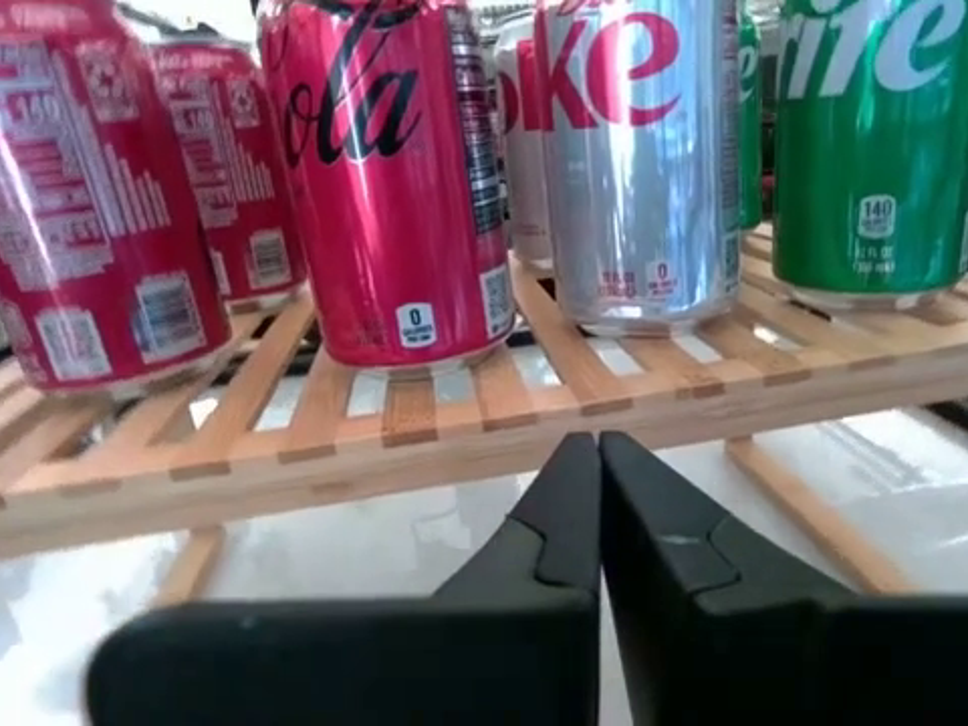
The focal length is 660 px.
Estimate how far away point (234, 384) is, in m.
0.22
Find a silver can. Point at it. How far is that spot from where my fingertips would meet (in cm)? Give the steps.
Where the fingertips would meet: pixel (598, 472), depth ≈ 10.9 cm
Silver can: pixel (638, 59), depth ≈ 18.8 cm
Ahead = object depth - fingertip depth = 18.8 - 10.9 = 7.9 cm
Right of the fingertips ≈ 1.9 cm
Down from the fingertips ≈ -10.6 cm
Distance = √(ahead² + right² + down²) = √(7.9² + 1.9² + (-10.6)²) = 13.4 cm
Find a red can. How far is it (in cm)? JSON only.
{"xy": [27, 69], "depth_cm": 17.7}
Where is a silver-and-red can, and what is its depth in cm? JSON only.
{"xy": [210, 77], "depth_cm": 28.8}
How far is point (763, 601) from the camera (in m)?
0.06
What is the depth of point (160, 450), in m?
0.18
